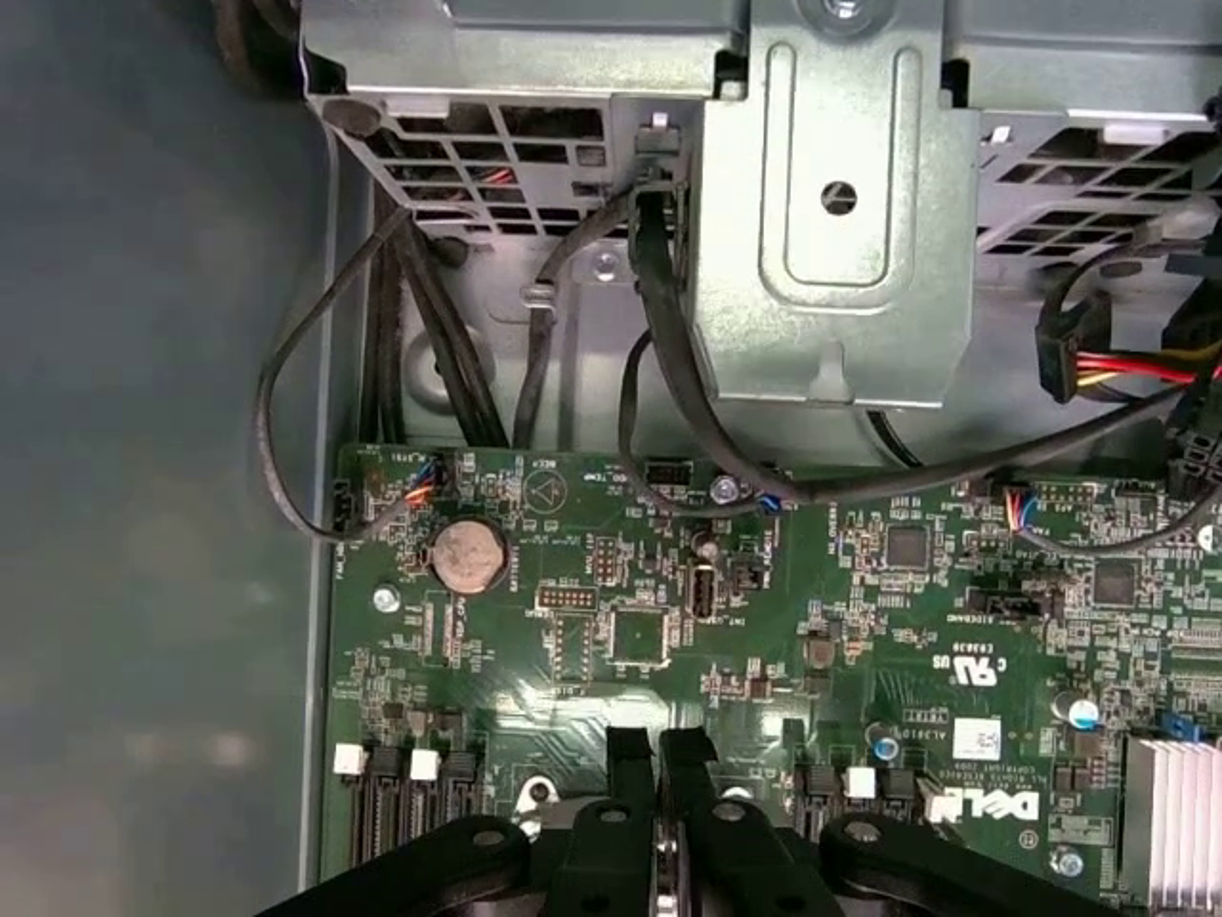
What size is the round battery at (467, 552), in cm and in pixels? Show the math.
Physical size ≈ 2.2 cm
Endpoints: (440, 526), (496, 581)
Size in the image = √((496 − 440)² + (581 − 526)²) = 78 px
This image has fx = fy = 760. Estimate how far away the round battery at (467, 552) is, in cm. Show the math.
Distance = focal length × physical size / size in the image = 760 × 2.2 / 78 = 21.4 cm
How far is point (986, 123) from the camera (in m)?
0.135
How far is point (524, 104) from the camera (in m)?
0.138
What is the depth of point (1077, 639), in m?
0.209
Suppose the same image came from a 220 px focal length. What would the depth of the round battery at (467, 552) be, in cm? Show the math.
Distance = focal length × physical size / size in the image = 220 × 2.2 / 78 = 6.2 cm
